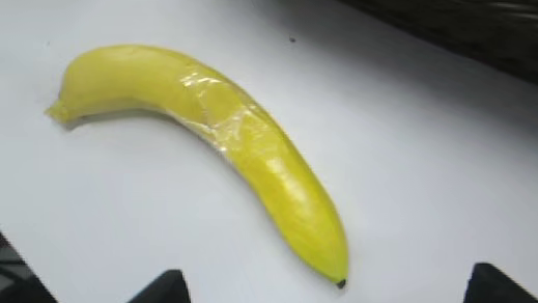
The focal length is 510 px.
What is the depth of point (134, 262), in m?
0.270
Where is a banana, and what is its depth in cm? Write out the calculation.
Location: (120, 77)
Opposite edges: (74, 59), (337, 214)
Size in pixels = √((337 − 74)² + (214 − 59)²) = 305 px
Real size ≈ 15.4 cm
Depth = focal length × real size / size in pixels = 510 × 15.4 / 305 = 25.8 cm
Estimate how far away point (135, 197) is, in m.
0.274
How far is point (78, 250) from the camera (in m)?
0.271
